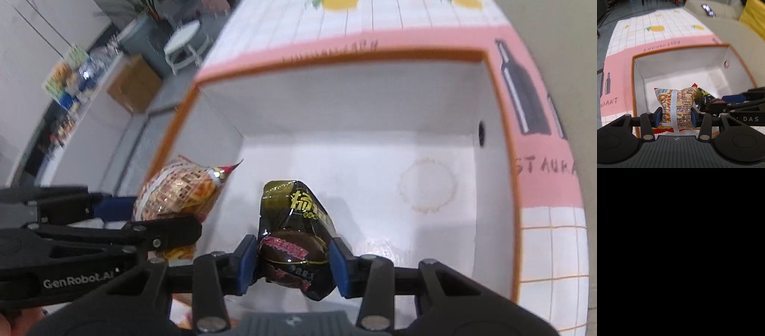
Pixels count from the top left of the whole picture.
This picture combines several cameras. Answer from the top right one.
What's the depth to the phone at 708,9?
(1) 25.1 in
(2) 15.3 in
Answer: 1
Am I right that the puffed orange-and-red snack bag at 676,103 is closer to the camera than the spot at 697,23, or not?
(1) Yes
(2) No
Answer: 1
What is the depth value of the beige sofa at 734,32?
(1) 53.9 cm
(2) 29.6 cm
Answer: 1
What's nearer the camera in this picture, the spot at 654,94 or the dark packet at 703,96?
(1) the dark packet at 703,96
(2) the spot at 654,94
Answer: 1
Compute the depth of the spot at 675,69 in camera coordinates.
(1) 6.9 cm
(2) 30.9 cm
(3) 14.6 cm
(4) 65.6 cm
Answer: 2
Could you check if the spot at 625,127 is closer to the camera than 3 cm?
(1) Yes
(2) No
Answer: 2
